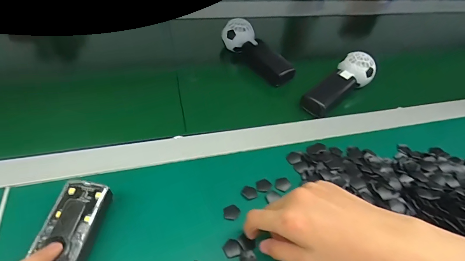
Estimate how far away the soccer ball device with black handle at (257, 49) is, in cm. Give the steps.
Edges: (226, 23), (286, 82)
Actual span ≈ 16.3 cm
Apparent span = sqrt((286 - 226)^2 + (82 - 23)^2) = 84 px
Focal length ≈ 280 px
Depth = focal length * actual span / apparent span = 280 * 16.3 / 84 = 54.3 cm
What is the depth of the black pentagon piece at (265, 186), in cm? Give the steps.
Edges: (255, 185), (272, 185)
Actual span ≈ 2.1 cm
Apparent span = 272 - 255 = 17 px
Depth = focal length * actual span / apparent span = 280 * 2.1 / 17 = 34.6 cm
